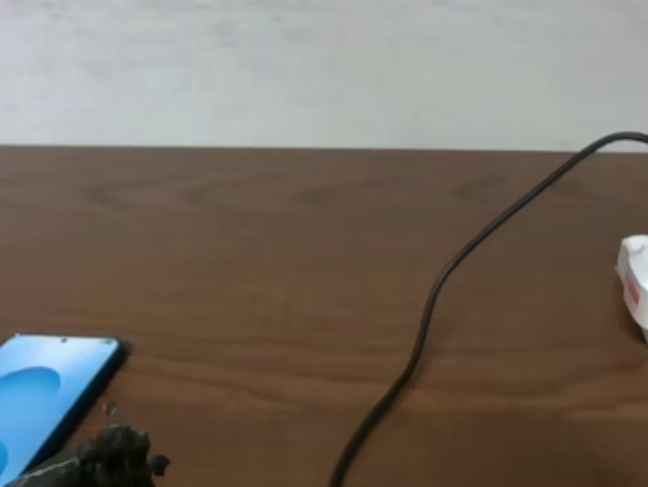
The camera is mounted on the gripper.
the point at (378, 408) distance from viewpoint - 12.6 in
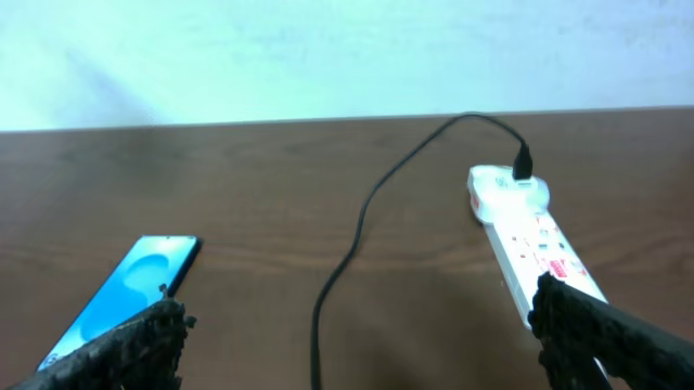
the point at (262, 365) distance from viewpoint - 10.8 in
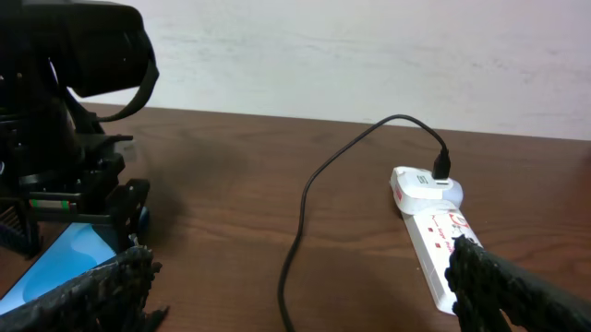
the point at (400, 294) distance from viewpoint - 10.8 in
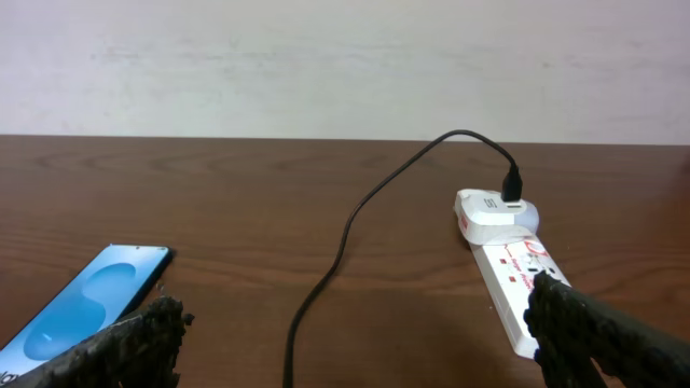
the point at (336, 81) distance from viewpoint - 22.3 in
